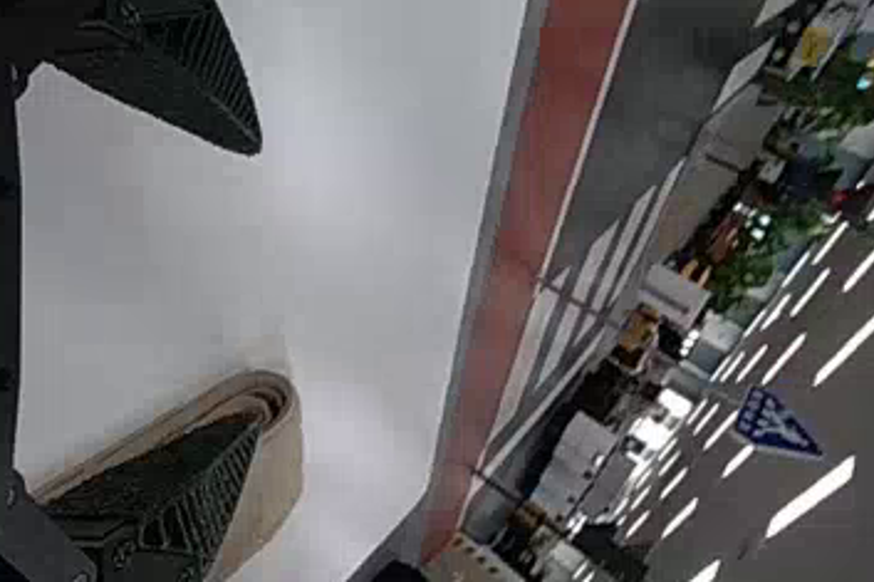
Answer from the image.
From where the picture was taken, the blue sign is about 2.81 metres away.
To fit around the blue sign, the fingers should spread 0.24 metres.
